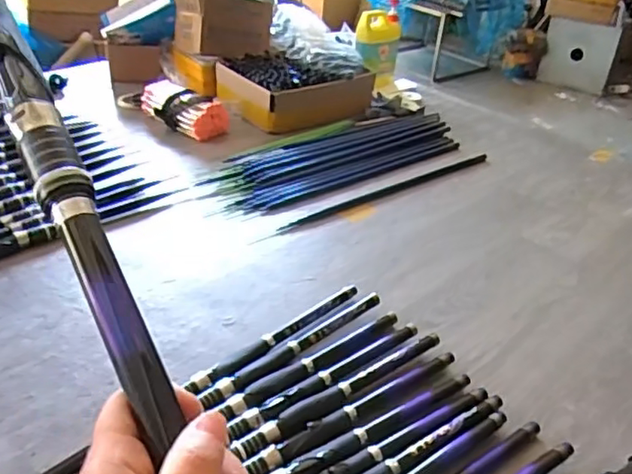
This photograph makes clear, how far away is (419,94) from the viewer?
5.818ft

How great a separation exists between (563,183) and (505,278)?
1.465 ft

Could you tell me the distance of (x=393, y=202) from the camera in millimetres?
1221

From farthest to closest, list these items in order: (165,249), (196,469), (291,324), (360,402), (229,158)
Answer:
(229,158), (165,249), (291,324), (360,402), (196,469)

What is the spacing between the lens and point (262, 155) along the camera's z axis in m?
1.377

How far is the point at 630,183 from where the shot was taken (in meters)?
1.396

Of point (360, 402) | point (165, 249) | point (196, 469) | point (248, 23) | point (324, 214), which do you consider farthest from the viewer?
point (248, 23)

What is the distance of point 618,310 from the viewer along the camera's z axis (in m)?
0.999

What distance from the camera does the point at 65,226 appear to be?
0.296 m

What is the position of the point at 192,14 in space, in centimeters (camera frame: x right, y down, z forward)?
(-32.6, -58.5, 158.2)

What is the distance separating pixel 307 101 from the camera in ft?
4.920

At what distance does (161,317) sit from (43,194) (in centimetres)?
63.9

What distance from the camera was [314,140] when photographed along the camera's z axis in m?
1.473

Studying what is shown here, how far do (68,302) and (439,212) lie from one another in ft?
2.312

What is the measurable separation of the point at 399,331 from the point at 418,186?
495mm

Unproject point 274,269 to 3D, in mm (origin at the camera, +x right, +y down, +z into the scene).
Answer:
(-71, 55, 1018)

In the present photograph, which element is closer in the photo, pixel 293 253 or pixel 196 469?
pixel 196 469

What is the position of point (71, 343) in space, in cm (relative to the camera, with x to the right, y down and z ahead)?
(-34.2, 14.9, 84.1)

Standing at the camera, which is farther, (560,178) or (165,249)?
(560,178)

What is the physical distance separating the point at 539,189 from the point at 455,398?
69.6 cm

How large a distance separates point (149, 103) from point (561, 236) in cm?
99.0

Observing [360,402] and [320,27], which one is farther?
[320,27]

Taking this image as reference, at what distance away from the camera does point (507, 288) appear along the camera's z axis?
1.018m
